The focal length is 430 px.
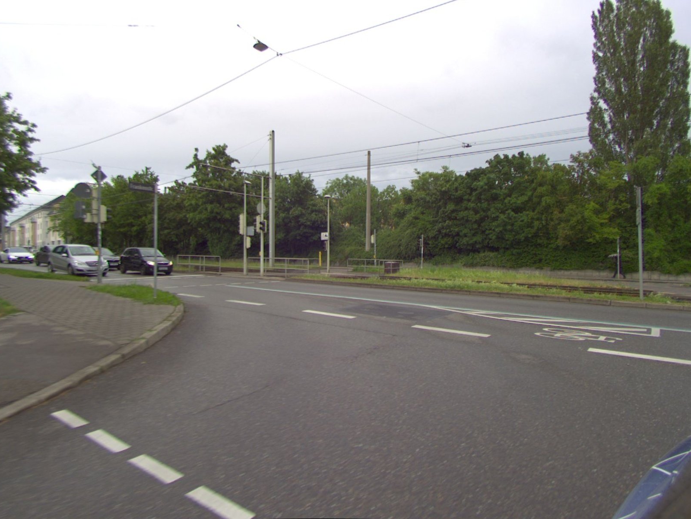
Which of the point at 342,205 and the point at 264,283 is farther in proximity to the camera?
the point at 342,205

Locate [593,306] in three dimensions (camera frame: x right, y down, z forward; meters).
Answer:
(6.46, 1.19, 11.60)

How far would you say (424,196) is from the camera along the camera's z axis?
141ft

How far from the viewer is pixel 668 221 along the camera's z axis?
33548mm

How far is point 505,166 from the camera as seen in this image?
38.5m

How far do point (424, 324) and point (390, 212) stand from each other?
48994 millimetres

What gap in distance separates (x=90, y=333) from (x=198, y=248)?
197 ft

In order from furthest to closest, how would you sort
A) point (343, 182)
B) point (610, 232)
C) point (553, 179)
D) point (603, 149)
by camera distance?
point (343, 182) → point (603, 149) → point (553, 179) → point (610, 232)

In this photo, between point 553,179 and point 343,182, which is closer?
point 553,179

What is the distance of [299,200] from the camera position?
52566mm

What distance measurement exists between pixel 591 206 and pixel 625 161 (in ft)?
14.5

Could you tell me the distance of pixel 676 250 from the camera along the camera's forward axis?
1311 inches

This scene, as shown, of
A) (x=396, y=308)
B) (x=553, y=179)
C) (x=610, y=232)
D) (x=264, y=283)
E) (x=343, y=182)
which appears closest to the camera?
(x=396, y=308)

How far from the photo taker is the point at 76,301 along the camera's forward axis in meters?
9.61

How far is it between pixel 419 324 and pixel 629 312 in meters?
5.57

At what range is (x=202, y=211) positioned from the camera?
132ft

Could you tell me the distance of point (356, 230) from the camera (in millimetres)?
52628

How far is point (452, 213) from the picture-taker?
134ft

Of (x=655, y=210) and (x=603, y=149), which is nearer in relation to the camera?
(x=655, y=210)

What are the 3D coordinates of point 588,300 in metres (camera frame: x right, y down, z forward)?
(6.96, 1.12, 12.77)

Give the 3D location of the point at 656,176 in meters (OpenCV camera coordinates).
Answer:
(23.45, -6.01, 33.76)

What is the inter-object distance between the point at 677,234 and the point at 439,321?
3348 centimetres

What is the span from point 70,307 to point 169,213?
120 ft
